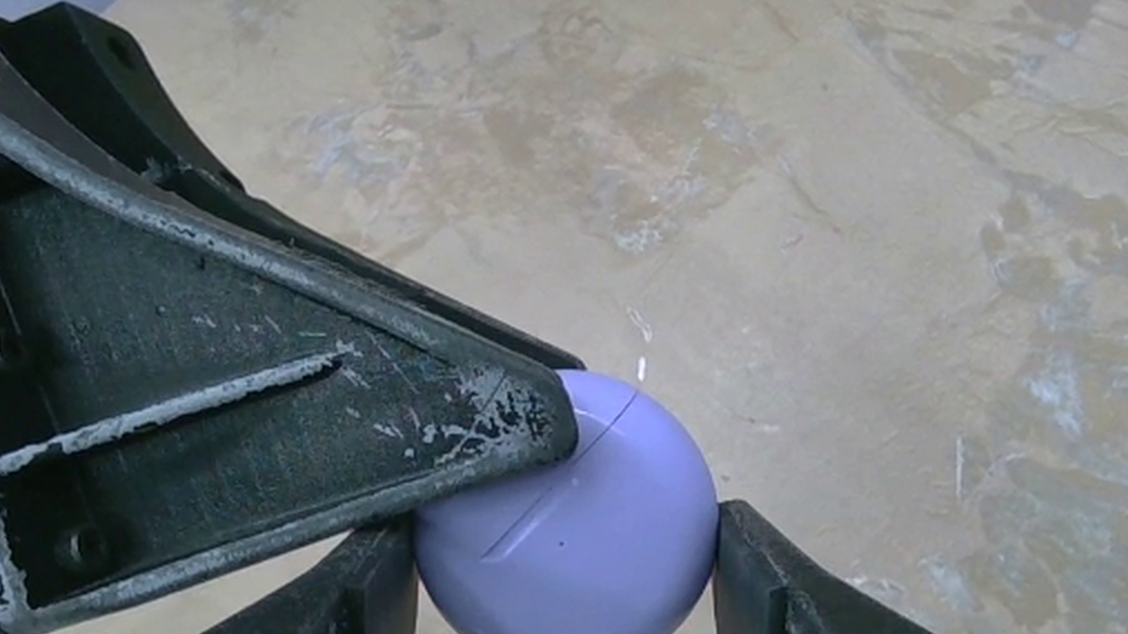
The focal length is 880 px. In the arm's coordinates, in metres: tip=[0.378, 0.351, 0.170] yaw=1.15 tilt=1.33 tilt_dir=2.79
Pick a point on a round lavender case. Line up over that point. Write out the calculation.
Round lavender case: pixel (572, 563)
Going straight down, the gripper lands at: (568, 518)
Offset right in the picture ≈ 0.005 m
Offset up in the picture ≈ -0.011 m
Picture right, in the arm's axes = (cos(yaw), sin(yaw)) = (cos(1.15), sin(1.15)) = (0.408, 0.913)
Picture up, in the arm's axes = (-sin(yaw), cos(yaw)) = (-0.913, 0.408)
Move = offset right × picture right + offset up × picture up = 0.005 × (0.408, 0.913) + (-0.011) × (-0.913, 0.408) = (0.012, 0.000) m
Target = tip + move = (0.378, 0.351) + (0.012, 0.000) = (0.390, 0.351) m
Length of the move = √(0.012² + 0.000²) = 0.012 m
Already lined up (within 0.02 m)? 0.012 < 0.02, so yes
